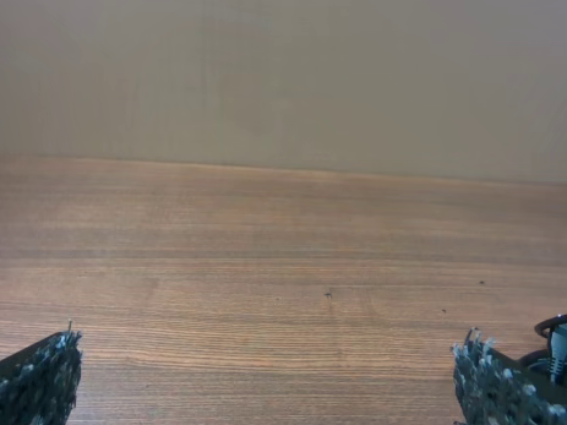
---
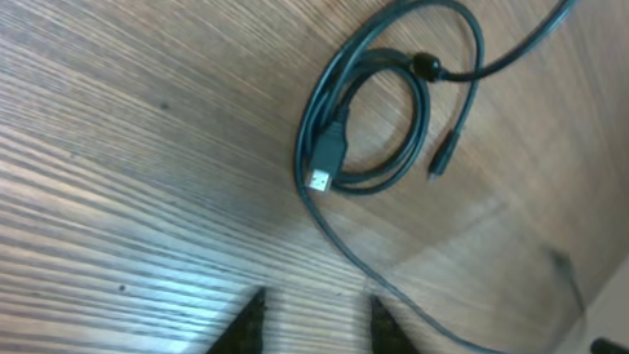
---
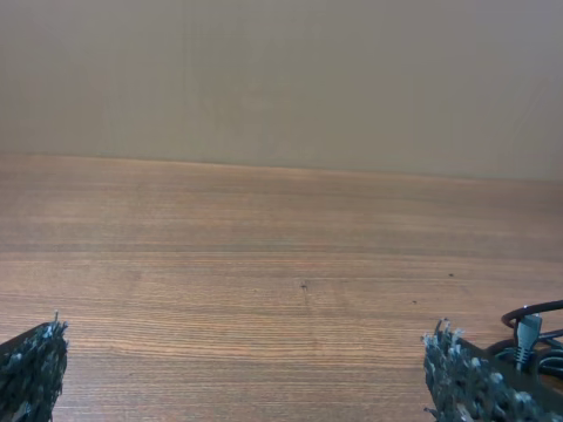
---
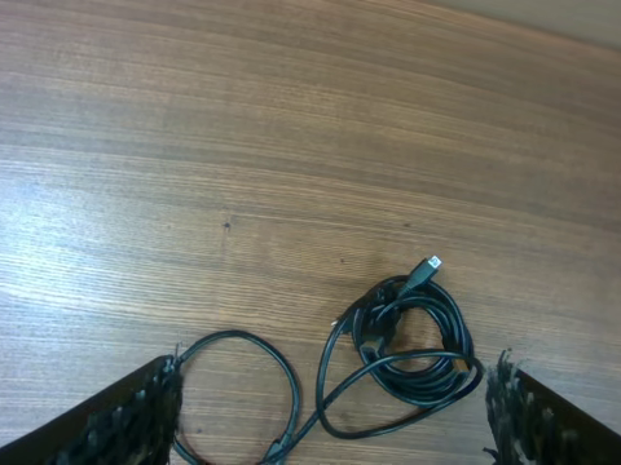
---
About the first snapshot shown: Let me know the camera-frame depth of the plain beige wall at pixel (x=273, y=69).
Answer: 56.0 cm
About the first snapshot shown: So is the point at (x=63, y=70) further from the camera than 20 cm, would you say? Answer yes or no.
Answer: Yes
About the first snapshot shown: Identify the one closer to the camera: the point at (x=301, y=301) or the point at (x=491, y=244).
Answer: The point at (x=301, y=301)
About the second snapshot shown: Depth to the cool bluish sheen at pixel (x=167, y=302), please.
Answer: 27.0 cm
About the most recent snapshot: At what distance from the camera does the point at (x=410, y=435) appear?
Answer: 35.4 cm
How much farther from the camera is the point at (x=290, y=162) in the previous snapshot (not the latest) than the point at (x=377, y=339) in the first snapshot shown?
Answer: 30.6 cm
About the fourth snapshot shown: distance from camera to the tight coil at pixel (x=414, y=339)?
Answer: 37.4 cm
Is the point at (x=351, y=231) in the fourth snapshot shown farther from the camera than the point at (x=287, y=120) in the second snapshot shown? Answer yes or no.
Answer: Yes
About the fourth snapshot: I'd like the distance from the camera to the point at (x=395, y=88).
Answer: 43.5 cm
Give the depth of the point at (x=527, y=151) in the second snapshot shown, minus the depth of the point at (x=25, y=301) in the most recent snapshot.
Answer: 7.3 cm
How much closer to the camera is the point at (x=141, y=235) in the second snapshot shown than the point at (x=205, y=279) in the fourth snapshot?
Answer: 13.1 cm
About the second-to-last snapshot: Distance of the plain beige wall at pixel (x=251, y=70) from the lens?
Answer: 55.7 cm
